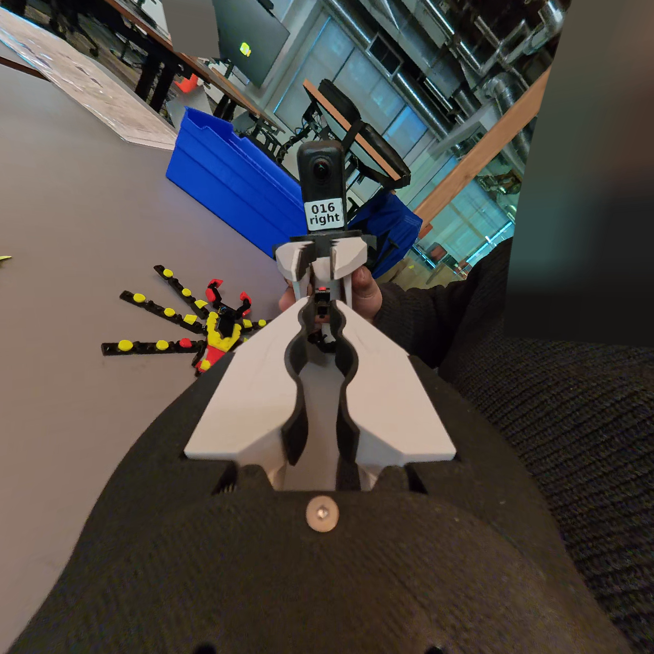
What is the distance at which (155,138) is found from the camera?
0.506 metres

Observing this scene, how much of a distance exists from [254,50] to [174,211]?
5824 mm

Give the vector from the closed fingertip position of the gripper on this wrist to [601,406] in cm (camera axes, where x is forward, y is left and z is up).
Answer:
(0.3, -15.5, -6.0)

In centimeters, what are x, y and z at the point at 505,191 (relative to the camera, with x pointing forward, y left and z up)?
(482.7, -313.7, 238.8)

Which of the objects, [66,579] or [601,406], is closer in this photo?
[66,579]

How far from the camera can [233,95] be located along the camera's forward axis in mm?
2691

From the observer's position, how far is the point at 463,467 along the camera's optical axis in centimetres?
6.2

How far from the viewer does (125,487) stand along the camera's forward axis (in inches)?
2.26

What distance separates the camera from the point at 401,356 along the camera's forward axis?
0.307 feet

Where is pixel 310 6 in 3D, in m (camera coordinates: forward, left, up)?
(4.694, 0.283, 5.480)

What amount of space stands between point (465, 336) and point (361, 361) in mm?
243

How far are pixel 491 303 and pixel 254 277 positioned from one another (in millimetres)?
302

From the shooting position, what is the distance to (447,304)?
40.7cm

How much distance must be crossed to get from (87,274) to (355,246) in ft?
0.691

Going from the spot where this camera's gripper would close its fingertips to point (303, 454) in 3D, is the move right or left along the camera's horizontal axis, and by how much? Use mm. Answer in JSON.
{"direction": "left", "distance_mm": 20}

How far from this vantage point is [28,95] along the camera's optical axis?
1.076 feet

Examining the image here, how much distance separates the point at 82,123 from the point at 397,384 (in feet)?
1.761

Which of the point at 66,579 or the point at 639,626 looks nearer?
the point at 66,579

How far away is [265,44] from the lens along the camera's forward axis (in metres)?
4.288

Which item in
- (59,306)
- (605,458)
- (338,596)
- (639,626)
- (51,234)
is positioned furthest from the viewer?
(51,234)

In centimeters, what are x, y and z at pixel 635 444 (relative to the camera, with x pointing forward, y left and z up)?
(13.9, -15.6, -6.0)

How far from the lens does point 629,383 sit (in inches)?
6.06

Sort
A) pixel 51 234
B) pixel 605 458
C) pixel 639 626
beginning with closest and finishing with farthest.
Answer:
pixel 639 626 < pixel 605 458 < pixel 51 234

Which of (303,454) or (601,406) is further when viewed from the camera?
(303,454)

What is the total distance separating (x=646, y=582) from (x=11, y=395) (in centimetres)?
30.2

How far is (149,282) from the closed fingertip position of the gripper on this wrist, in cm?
19.4

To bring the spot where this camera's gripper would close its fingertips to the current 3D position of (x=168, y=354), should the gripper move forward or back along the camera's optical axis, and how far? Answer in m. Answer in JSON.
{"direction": "forward", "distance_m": 0.063}
